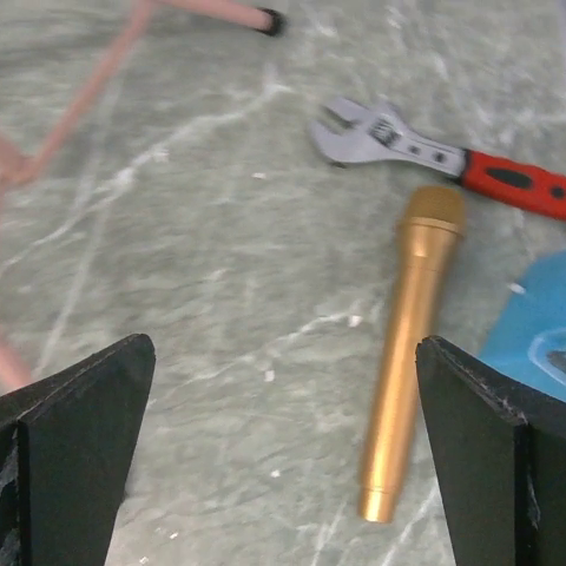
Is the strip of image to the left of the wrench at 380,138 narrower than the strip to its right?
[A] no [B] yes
A
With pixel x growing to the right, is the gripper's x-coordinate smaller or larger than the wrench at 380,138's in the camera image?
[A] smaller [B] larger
A
